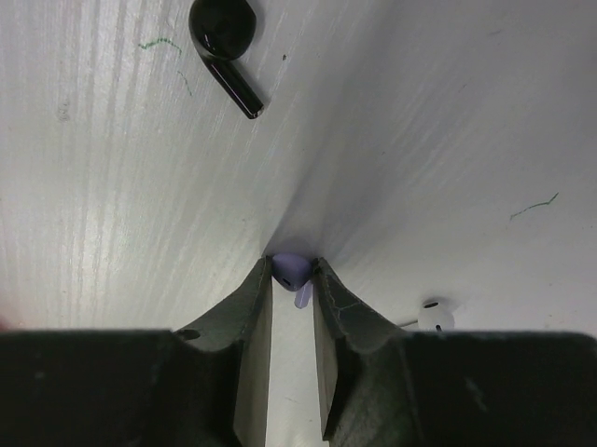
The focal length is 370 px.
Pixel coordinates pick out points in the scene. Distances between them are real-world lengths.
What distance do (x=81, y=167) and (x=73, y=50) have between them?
37mm

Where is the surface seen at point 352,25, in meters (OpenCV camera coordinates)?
(0.014, -0.052, 0.094)

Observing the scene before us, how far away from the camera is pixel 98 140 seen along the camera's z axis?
0.371 feet

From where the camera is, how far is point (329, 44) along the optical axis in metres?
0.096

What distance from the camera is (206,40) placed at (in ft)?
0.287

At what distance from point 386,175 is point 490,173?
35 mm

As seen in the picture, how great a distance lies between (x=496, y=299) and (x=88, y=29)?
18.4 centimetres

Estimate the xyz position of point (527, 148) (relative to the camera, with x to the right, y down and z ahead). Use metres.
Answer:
(0.074, -0.025, 0.117)

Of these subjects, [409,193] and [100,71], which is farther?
[409,193]

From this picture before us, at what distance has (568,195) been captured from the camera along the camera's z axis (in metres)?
0.129

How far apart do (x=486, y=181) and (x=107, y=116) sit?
124 mm

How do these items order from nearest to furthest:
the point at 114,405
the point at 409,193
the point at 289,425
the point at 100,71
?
the point at 114,405, the point at 100,71, the point at 409,193, the point at 289,425

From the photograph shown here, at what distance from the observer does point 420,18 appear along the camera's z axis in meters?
0.093

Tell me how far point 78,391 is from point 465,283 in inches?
6.23

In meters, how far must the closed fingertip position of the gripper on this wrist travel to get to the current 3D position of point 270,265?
0.019

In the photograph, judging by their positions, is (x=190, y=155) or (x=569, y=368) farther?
(x=190, y=155)

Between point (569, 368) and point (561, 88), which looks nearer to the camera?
point (569, 368)

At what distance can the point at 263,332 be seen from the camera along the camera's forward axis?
0.076 metres

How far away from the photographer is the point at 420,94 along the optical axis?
4.15 inches

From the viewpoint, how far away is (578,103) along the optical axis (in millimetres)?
108

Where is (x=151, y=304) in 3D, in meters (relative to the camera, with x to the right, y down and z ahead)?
(-0.067, 0.036, 0.166)

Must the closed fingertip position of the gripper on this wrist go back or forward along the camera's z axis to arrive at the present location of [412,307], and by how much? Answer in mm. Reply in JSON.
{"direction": "forward", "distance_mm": 20}

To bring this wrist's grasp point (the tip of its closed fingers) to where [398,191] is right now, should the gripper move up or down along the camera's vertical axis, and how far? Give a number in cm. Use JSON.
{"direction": "up", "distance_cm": 2.9}

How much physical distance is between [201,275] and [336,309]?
0.080m

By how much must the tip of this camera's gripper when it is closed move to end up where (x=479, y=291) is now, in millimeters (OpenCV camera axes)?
(83, 13, 13)

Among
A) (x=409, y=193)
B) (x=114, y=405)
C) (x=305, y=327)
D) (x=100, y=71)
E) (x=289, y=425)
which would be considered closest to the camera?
(x=114, y=405)

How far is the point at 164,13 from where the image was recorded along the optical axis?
91mm
